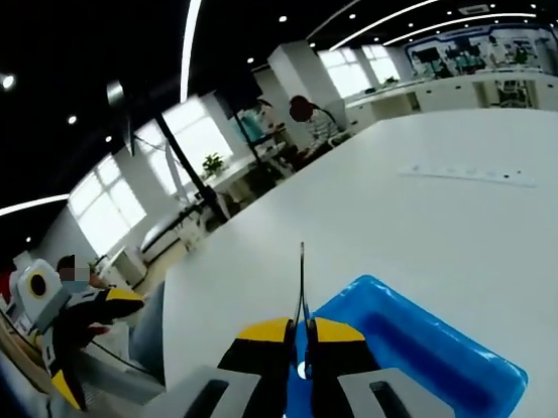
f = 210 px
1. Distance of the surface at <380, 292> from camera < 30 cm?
Yes
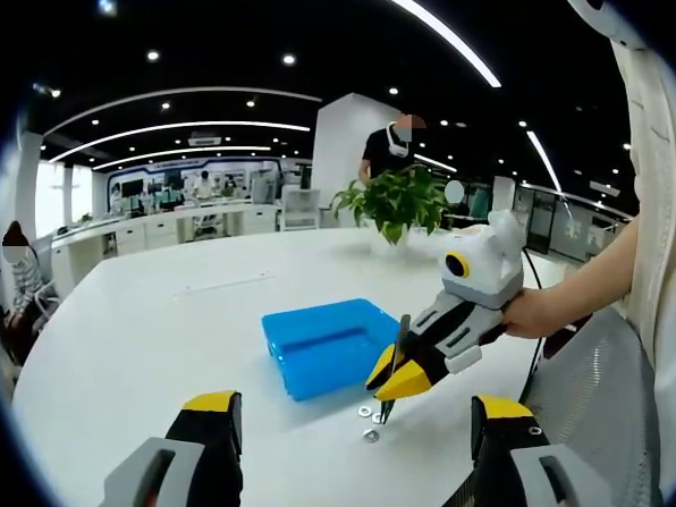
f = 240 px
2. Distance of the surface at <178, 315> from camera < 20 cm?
No
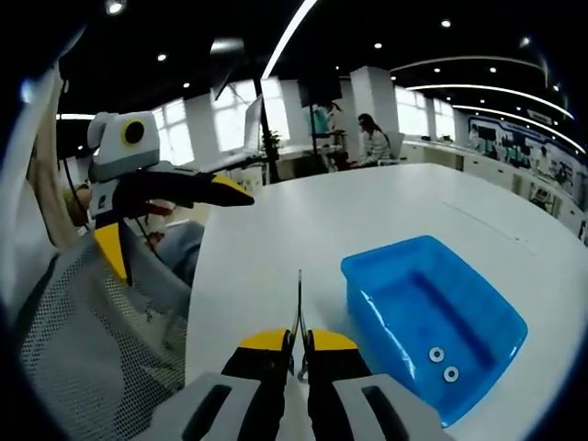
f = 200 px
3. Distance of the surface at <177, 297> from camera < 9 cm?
No
